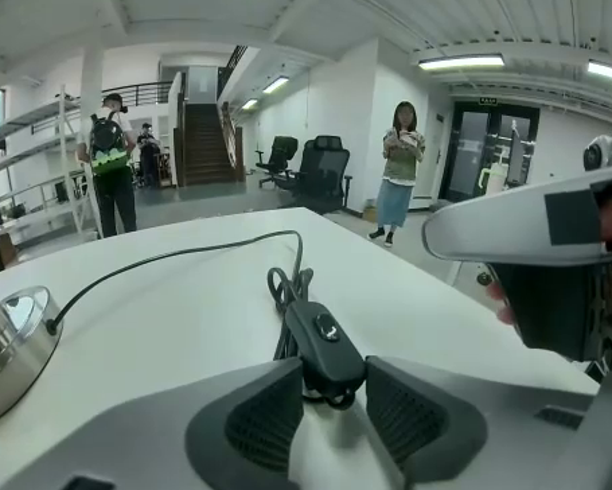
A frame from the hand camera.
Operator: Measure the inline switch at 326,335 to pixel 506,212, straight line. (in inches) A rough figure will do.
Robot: 4 inches
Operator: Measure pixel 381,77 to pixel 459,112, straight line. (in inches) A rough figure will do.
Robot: 89 inches
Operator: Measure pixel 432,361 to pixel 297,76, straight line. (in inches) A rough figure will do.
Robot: 192 inches
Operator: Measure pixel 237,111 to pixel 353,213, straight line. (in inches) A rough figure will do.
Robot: 179 inches
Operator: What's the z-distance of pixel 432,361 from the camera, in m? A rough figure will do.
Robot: 0.11 metres
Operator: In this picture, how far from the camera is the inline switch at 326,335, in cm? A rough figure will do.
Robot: 10 centimetres
